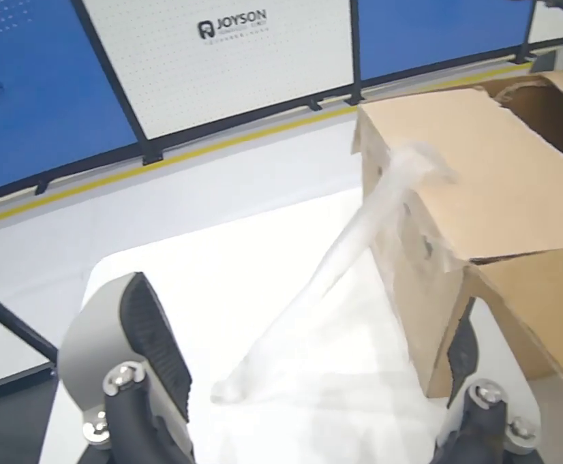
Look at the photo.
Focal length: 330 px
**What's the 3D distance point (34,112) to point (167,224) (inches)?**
About 40.4 inches, straight-line.

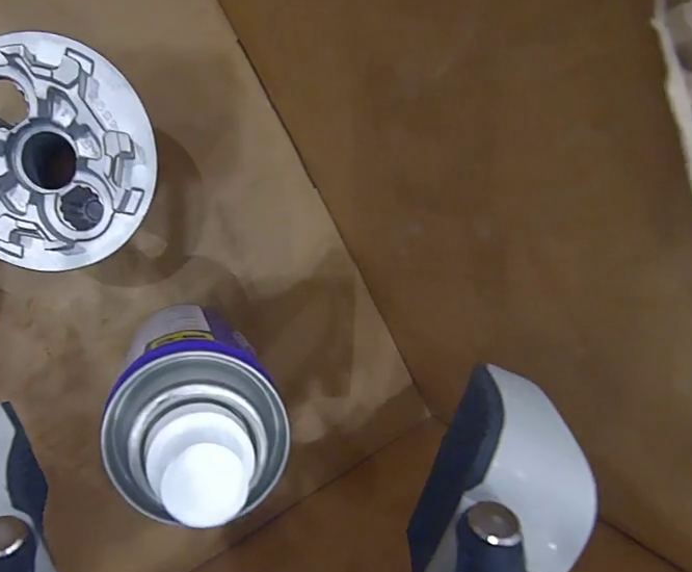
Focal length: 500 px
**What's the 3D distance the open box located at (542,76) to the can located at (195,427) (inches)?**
About 3.5 inches, straight-line.

